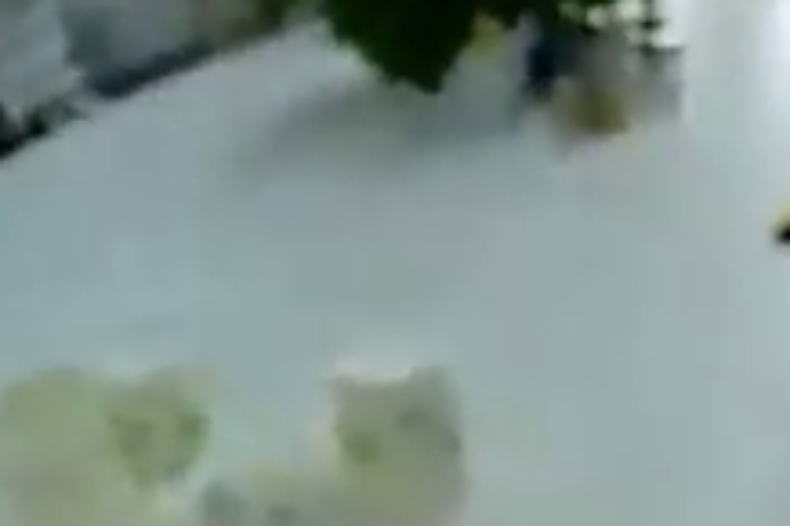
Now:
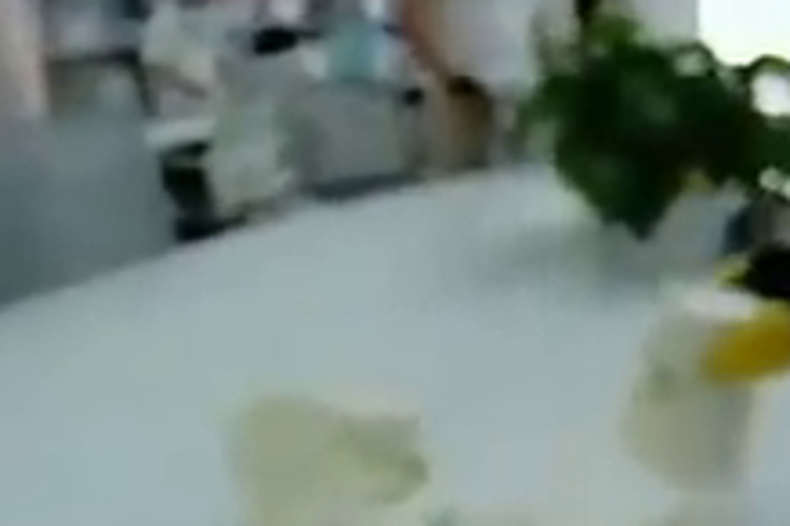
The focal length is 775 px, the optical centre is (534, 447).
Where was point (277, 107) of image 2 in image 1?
[59, 6]
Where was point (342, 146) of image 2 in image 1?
[130, 31]
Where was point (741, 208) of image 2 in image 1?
[538, 43]
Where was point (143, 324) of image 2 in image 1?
out of view
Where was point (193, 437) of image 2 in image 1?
out of view
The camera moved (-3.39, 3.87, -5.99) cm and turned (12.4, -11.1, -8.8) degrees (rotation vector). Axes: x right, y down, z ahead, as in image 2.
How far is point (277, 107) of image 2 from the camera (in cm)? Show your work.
In image 1: (59, 6)
Lens distortion: too large to triangulate
Depth ≈ 241.0 cm
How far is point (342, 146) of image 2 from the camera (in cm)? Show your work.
In image 1: (130, 31)
Lens distortion: too large to triangulate
Depth ≈ 263.4 cm
